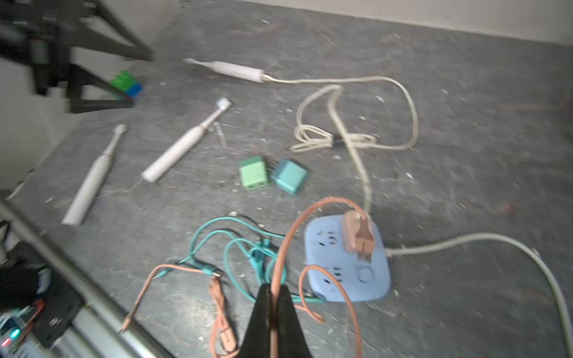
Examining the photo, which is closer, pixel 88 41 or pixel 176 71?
pixel 88 41

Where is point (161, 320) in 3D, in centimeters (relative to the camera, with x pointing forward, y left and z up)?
(28.9, 16.4, -18.9)

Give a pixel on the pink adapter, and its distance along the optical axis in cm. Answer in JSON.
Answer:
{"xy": [352, 229], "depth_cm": 22.4}

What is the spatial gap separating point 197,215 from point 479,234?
41.7 centimetres

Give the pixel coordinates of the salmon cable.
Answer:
[283,248]

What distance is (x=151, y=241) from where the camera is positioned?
33.8 centimetres

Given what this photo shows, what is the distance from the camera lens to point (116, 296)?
31.1cm

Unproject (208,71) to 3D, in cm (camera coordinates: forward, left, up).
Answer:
(48.1, 16.3, 24.2)

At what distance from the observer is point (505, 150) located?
12.14 inches

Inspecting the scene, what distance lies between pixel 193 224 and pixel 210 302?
4.52 inches

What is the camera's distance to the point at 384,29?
0.446m

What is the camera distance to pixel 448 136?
0.330m

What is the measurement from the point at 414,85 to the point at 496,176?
7.57 inches

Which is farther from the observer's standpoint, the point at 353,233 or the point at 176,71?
the point at 176,71

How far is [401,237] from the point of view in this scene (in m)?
0.284

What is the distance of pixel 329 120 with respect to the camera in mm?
377

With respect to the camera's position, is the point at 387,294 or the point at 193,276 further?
the point at 193,276

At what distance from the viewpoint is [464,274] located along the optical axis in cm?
25.6

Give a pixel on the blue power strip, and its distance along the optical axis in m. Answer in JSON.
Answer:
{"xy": [376, 291], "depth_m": 0.237}

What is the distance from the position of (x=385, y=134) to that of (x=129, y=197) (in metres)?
0.478
